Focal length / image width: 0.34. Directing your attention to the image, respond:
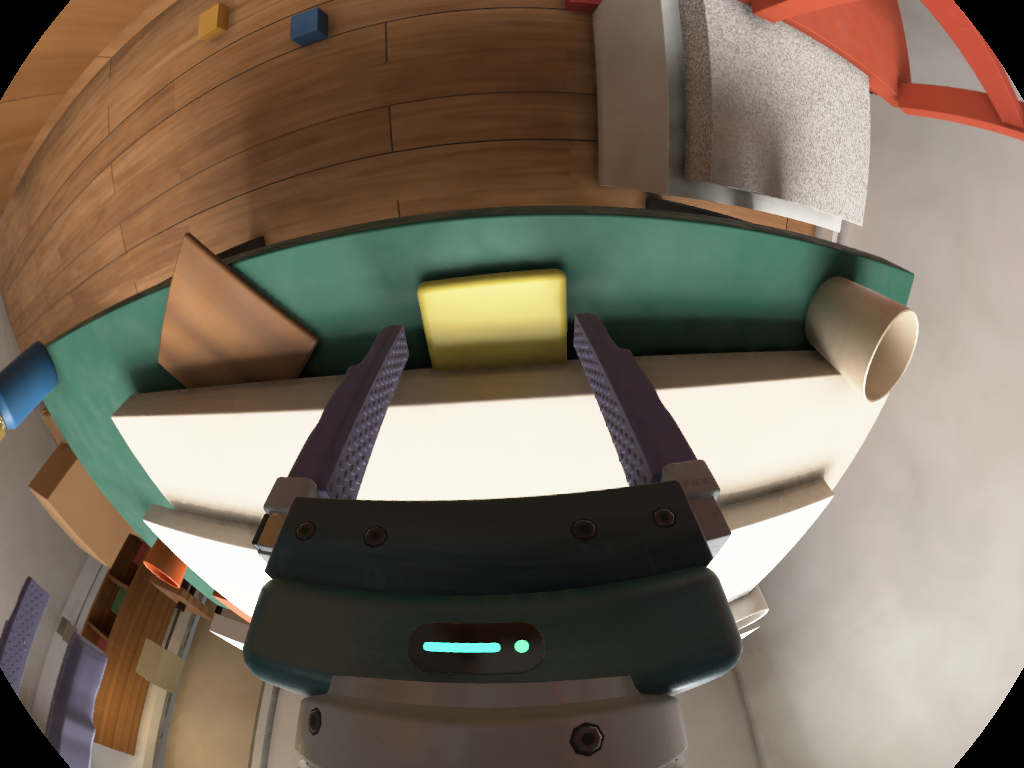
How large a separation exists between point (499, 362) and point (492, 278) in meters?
0.047

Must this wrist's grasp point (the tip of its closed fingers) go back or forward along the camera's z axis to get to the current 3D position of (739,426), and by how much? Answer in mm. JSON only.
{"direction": "forward", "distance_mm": 23}

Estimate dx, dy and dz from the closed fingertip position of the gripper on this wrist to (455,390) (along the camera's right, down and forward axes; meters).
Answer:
(-0.018, 0.027, 0.009)

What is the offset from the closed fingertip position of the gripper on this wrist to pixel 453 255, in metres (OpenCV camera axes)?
(-0.019, -0.040, 0.001)

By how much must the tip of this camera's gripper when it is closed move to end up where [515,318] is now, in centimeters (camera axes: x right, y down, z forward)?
(1.3, -0.9, 1.1)

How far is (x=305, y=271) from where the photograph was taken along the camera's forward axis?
0.538 feet

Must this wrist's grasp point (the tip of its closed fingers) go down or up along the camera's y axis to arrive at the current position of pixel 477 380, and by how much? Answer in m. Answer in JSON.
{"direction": "down", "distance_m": 0.022}

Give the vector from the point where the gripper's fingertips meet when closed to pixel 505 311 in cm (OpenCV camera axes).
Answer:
(0.7, -1.3, 0.9)

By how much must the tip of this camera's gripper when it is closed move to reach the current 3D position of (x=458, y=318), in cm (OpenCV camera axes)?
(-1.6, -0.9, 0.9)

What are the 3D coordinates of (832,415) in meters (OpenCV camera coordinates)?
(0.249, 0.024, 0.193)

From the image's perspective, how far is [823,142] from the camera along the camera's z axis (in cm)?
31.5

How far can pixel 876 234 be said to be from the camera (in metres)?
0.587

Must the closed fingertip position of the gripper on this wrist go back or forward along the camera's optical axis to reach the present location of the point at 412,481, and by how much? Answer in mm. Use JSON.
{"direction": "forward", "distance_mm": 32}

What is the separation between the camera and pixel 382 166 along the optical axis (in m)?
0.739

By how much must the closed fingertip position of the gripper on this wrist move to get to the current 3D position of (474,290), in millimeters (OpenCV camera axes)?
(-8, -22, 2)

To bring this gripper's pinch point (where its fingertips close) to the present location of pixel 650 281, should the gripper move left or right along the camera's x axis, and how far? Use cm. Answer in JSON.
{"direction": "right", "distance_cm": 8.7}

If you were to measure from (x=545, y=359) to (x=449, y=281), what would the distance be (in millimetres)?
66

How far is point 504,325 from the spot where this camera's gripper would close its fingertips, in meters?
0.016

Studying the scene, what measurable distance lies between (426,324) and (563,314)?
7.1cm

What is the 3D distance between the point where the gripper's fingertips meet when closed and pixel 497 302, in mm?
18
